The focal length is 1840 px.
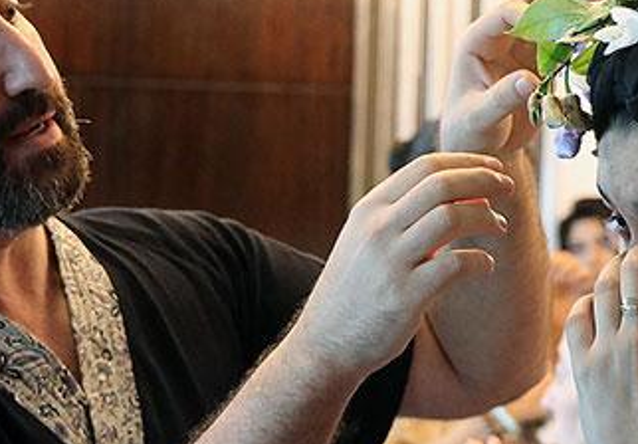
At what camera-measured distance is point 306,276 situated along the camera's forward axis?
2127 mm

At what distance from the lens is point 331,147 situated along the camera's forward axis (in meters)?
6.12

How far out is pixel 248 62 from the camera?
19.9ft

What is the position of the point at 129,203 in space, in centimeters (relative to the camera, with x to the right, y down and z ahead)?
(-62, -6, 609)

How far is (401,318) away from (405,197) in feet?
0.33

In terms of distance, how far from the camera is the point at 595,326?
1.48 meters

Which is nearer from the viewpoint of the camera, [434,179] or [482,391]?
[434,179]

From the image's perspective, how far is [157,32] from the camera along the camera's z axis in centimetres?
602

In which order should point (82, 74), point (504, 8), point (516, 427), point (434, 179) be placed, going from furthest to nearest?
point (82, 74) → point (516, 427) → point (504, 8) → point (434, 179)

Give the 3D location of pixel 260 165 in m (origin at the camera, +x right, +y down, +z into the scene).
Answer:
(-0.19, -0.19, 6.09)

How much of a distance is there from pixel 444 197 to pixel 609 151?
146 mm

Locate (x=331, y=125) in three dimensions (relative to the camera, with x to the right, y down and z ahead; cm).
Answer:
(4, -32, 611)

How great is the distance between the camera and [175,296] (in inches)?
79.8

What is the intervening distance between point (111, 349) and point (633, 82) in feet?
2.23

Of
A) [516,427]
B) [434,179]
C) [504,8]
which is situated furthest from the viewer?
[516,427]

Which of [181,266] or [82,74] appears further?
[82,74]

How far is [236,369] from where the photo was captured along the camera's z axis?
2054mm

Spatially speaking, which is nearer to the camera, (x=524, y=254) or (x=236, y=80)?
(x=524, y=254)

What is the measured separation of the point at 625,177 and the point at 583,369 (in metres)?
0.17

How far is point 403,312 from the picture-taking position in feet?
5.00

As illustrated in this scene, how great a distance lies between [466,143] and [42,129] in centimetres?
46

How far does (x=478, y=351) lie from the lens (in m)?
2.05

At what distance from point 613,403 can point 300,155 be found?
4.70 meters
